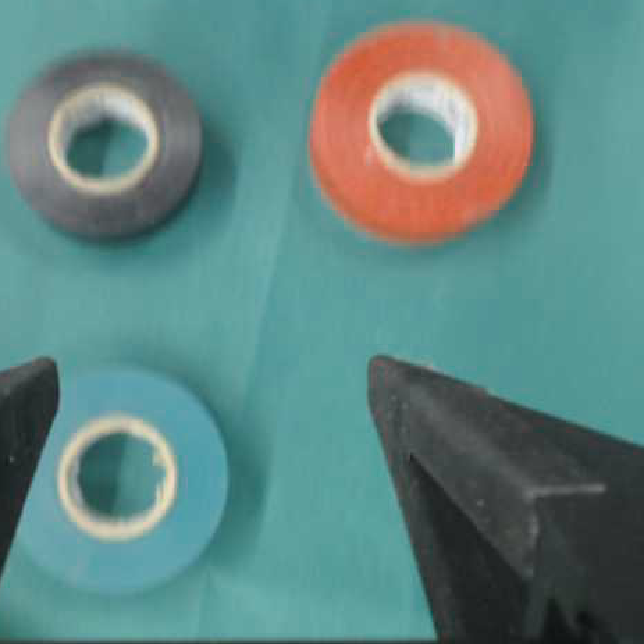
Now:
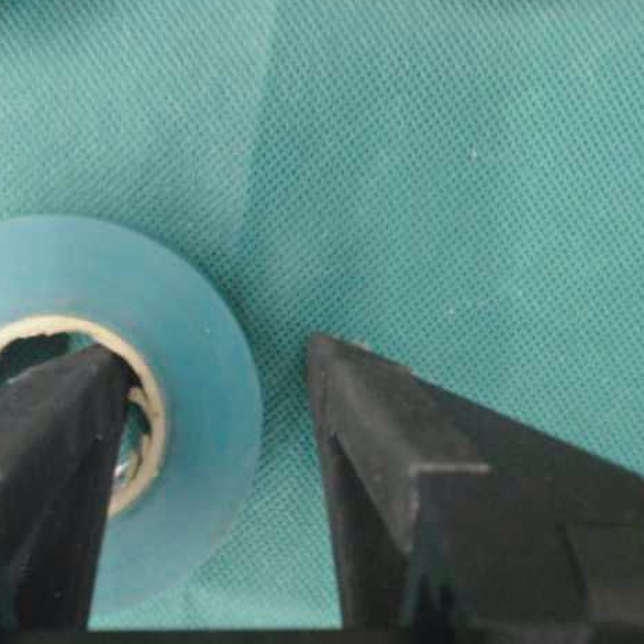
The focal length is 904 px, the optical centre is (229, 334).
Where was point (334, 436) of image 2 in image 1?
on the gripper
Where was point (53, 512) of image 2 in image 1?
on the gripper
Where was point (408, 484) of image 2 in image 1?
on the gripper
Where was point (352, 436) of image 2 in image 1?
on the gripper
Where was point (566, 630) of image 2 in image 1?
on the gripper
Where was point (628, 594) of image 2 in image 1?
on the gripper
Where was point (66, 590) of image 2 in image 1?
on the gripper
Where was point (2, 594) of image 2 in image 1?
on the gripper
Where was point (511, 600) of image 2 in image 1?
on the gripper
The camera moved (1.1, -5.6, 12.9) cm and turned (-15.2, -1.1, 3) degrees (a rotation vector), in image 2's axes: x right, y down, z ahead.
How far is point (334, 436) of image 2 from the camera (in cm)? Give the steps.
Match in image 1: it moves with the camera, so can't triangulate
Estimated depth ≈ 13.6 cm
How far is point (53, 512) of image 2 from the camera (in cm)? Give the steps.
Match in image 1: it moves with the camera, so can't triangulate
Estimated depth ≈ 12.7 cm
